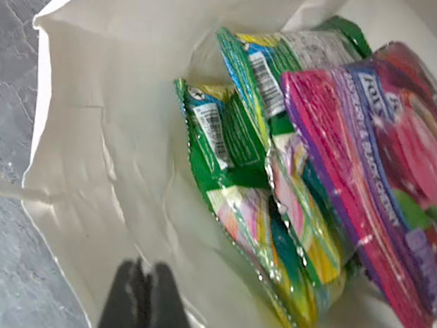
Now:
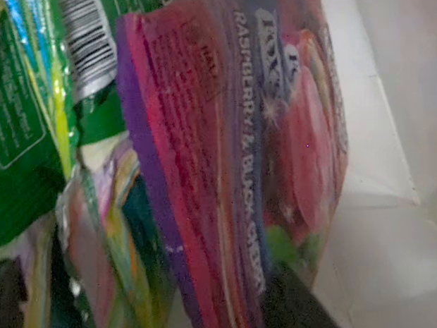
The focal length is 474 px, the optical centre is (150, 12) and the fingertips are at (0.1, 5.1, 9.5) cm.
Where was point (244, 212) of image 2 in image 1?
[371, 174]
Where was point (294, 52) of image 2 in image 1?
[394, 97]
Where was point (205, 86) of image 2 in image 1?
[329, 103]
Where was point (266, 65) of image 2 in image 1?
[370, 99]
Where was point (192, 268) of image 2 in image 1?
[345, 204]
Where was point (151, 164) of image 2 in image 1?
[307, 142]
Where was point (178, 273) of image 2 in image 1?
[338, 209]
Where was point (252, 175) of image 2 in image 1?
[372, 154]
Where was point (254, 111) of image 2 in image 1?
[365, 119]
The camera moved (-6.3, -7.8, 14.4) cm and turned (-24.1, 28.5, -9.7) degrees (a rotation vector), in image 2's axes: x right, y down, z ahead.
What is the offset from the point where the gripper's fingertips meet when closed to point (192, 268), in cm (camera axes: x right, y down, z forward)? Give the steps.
Match in image 1: (345, 204)
Lens distortion: small
Without the rotation = (345, 204) rotated by (24.1, -28.5, 9.7) degrees = (78, -5)
Disparity in y = -5 − 268 = -273 px
Pixels from centre = -5 − 12 = -17 px
Depth = (focal length × move down − pixels from centre × move ahead) / disparity = (474 × (-7.8) − (-17) × 14.4) / (-273) = (-3697.2 − (-244.8)) / (-273) = -3452.4 / (-273) = 12.6 cm
Right of the camera ≈ 1.1 cm
Down from the camera ≈ 6.3 cm
From the fingertips = (right, down, depth) − fingertips = (1.1, 6.3, 12.6) − (0.1, 5.1, 9.5) = (1.0, 1.2, 3.1) cm
Between the fingers? no
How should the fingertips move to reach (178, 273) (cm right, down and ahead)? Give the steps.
Match in image 1: (338, 209)
Lens distortion: small
Without the rotation = (338, 209) rotated by (24.1, -28.5, 9.7) degrees = (71, -2)
Disparity in y = -2 − 273 = -275 px
Pixels from centre = -2 − 12 = -14 px
Depth = (focal length × move down − pixels from centre × move ahead) / disparity = (474 × (-7.8) − (-14) × 14.4) / (-275) = (-3697.2 − (-201.6)) / (-275) = -3495.6 / (-275) = 12.7 cm
Right of the camera ≈ 0.8 cm
Down from the camera ≈ 6.5 cm
From the fingertips = (right, down, depth) − fingertips = (0.8, 6.5, 12.7) − (0.1, 5.1, 9.5) = (0.7, 1.4, 3.2) cm
Between the fingers? no
